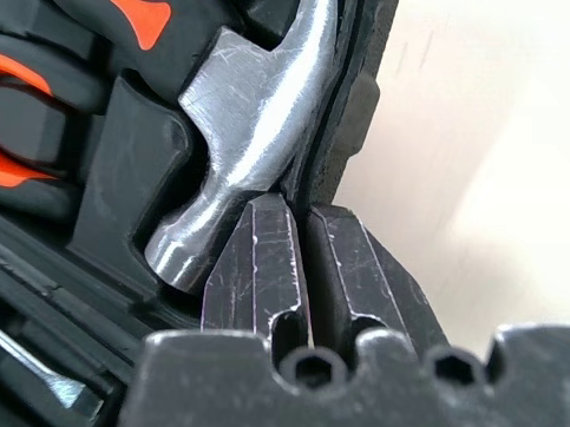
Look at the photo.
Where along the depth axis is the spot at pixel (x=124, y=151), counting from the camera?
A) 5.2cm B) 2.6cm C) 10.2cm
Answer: C) 10.2cm
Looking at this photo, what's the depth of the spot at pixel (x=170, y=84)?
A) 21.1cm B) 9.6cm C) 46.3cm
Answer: B) 9.6cm
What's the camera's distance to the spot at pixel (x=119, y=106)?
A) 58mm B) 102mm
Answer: B) 102mm
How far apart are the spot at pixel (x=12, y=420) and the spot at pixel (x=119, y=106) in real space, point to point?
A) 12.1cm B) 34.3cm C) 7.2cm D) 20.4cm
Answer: C) 7.2cm
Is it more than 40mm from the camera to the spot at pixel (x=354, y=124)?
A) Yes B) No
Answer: A) Yes
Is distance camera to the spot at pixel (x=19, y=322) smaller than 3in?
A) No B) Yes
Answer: A) No
